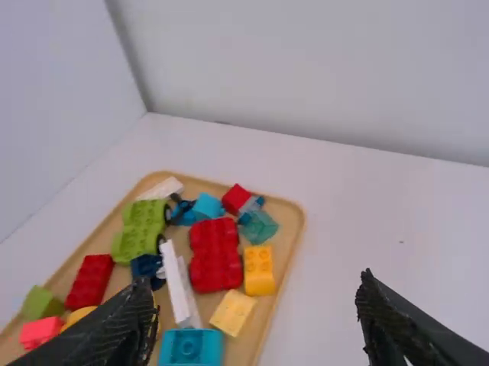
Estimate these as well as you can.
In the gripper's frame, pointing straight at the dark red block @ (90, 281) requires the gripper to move down.
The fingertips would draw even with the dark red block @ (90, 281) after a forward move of 19 cm.
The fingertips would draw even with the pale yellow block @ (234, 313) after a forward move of 15 cm.
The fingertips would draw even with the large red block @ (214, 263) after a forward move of 20 cm.
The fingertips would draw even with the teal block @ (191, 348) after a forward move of 11 cm.
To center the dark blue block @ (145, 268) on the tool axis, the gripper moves 12 cm left and 16 cm down.
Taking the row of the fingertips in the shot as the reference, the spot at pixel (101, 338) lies below it.
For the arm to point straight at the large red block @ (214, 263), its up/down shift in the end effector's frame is 16 cm down.
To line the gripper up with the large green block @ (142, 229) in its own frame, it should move 14 cm left and 15 cm down.
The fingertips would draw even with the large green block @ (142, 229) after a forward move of 25 cm.
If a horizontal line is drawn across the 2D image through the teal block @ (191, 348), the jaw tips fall above it.
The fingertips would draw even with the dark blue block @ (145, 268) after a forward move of 19 cm.
